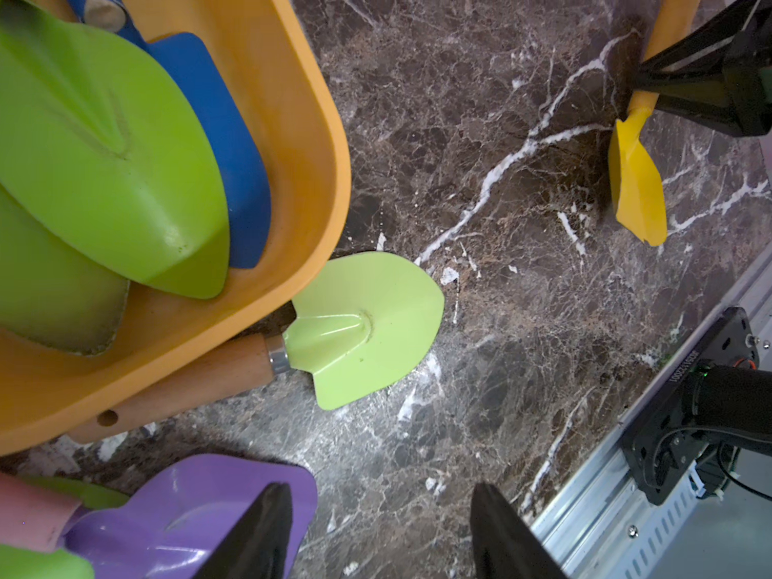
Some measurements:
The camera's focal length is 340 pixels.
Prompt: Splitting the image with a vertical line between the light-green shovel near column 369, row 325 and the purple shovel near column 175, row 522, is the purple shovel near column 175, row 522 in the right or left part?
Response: Left

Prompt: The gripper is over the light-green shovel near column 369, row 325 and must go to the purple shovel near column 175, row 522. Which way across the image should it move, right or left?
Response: Left

